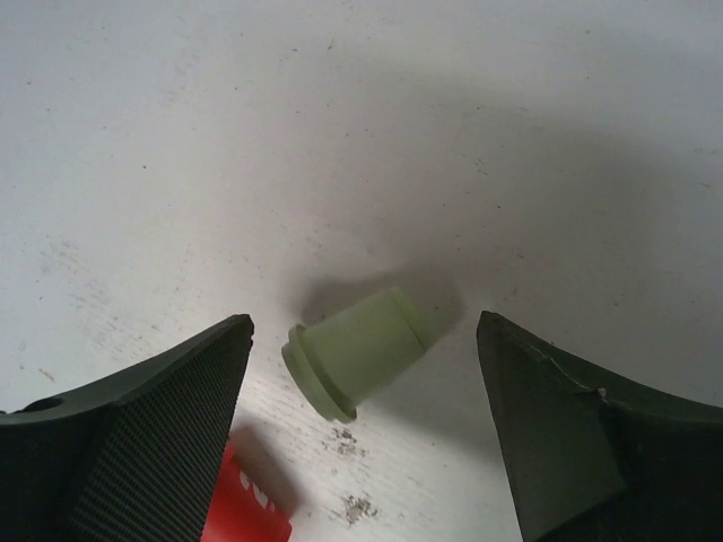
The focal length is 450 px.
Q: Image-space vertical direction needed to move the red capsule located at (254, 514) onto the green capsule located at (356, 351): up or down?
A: Up
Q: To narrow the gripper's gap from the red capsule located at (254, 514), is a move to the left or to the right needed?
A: Left
